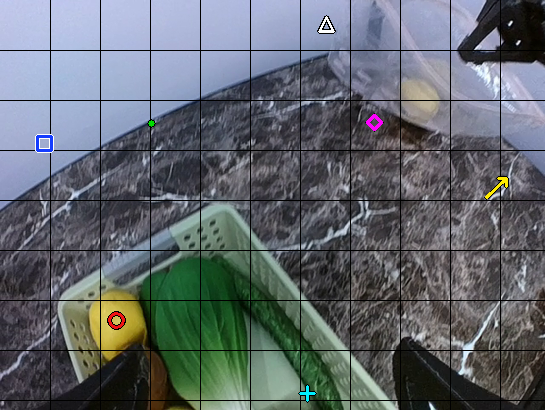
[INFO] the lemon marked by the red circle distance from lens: 22.9 cm
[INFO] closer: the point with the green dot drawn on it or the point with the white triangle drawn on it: the point with the green dot drawn on it
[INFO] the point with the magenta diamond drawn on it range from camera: 47.6 cm
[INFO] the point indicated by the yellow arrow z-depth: 39.1 cm
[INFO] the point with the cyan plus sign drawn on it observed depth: 24.8 cm
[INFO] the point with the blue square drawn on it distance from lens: 42.7 cm
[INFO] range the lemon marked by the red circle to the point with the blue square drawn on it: 40.2 cm
